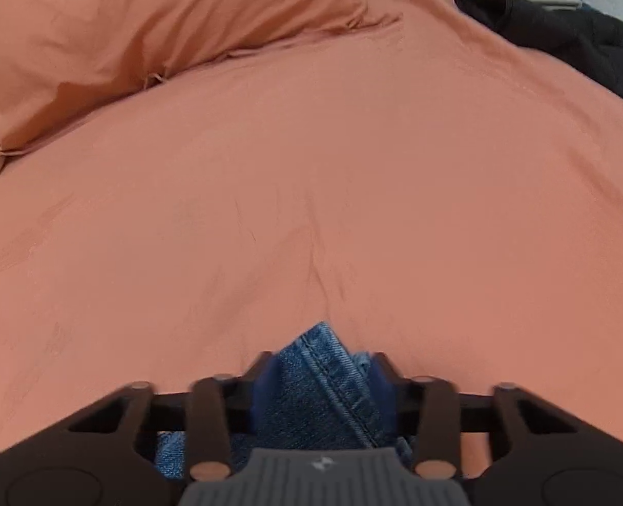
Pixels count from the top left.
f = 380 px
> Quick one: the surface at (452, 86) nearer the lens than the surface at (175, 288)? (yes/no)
no
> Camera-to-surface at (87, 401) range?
I'd estimate 19.0 cm.
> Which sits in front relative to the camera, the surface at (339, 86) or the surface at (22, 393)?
The surface at (22, 393), I think.
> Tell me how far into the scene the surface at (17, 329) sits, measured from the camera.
Looks like 23.1 cm.
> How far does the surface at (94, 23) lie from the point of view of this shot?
The surface at (94, 23) sits about 34.7 cm away.
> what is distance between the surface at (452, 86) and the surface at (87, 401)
Best guess: 39.1 cm.
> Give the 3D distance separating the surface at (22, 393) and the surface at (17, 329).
5.8 cm or so.
